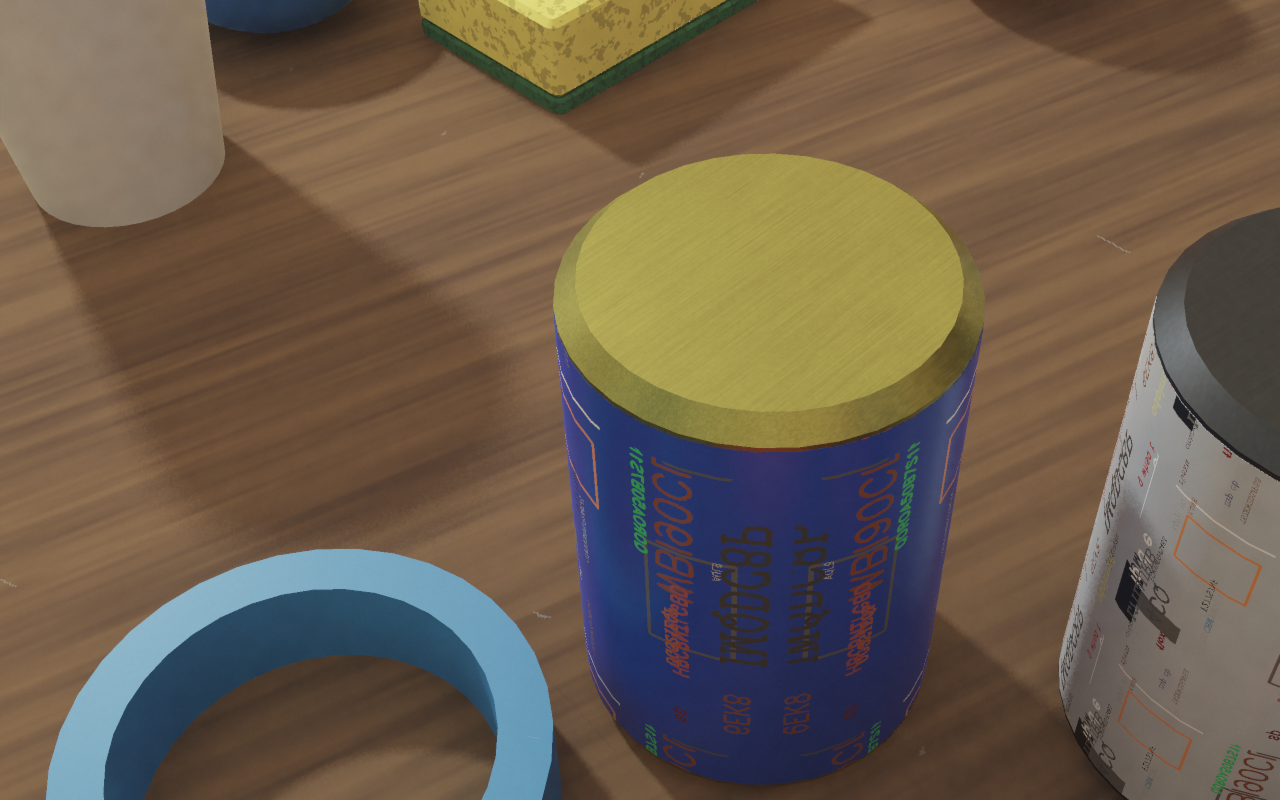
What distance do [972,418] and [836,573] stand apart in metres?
0.134

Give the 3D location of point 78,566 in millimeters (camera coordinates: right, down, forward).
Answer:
(-132, 39, 372)

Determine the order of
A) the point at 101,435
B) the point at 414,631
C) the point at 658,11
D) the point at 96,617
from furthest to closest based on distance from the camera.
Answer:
the point at 658,11 > the point at 101,435 > the point at 96,617 > the point at 414,631

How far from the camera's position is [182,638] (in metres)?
0.327

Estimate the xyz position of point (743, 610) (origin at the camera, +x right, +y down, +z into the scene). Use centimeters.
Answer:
(1.8, 3.7, 27.9)

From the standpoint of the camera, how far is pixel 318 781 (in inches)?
13.01

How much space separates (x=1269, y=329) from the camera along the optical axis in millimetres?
257

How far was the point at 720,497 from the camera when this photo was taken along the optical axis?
0.848ft

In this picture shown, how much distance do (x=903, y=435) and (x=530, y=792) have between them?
103 mm

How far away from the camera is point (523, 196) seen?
0.463 meters

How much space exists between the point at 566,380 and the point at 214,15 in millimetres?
286

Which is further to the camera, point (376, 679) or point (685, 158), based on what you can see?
point (685, 158)

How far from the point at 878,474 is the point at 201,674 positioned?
0.160m

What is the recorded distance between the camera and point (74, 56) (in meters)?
0.411

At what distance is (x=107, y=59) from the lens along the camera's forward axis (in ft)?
1.363

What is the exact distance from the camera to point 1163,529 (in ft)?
0.885

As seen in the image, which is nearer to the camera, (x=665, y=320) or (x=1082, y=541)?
(x=665, y=320)

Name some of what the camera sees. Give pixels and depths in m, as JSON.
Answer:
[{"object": "can", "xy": [763, 456], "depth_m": 0.250}]
